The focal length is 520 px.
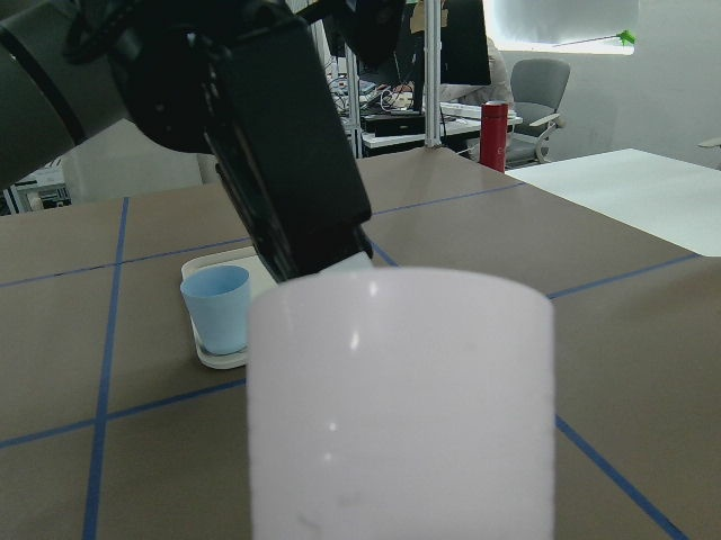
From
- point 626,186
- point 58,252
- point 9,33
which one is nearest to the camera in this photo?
point 9,33

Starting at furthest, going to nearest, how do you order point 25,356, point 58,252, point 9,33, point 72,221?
1. point 72,221
2. point 58,252
3. point 25,356
4. point 9,33

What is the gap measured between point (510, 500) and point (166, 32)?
0.685ft

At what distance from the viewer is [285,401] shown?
131mm

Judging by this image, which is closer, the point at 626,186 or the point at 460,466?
the point at 460,466

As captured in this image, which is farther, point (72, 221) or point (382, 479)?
point (72, 221)

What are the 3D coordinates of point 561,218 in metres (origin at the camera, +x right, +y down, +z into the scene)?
(0.345, -0.086, 0.901)

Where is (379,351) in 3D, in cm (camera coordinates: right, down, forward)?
(0.4, 1.9, 12.2)

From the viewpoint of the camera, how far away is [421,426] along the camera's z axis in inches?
4.72

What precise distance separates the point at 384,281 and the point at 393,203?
0.921 metres

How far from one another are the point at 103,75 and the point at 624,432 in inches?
18.75

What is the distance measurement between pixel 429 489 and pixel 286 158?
12.6cm

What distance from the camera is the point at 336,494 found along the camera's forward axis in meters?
0.122

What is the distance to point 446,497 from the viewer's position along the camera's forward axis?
11.9 cm

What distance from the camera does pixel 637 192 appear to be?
1.286 metres

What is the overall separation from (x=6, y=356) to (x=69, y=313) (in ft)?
0.339

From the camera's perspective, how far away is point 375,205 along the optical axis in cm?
102.6

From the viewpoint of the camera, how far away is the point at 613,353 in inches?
21.80

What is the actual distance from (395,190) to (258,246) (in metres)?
0.885

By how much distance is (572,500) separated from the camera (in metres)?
0.397

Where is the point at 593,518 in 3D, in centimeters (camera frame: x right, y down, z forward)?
(17.0, 18.4, 38.2)

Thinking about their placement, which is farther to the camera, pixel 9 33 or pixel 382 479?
pixel 9 33

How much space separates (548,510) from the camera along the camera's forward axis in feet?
0.440
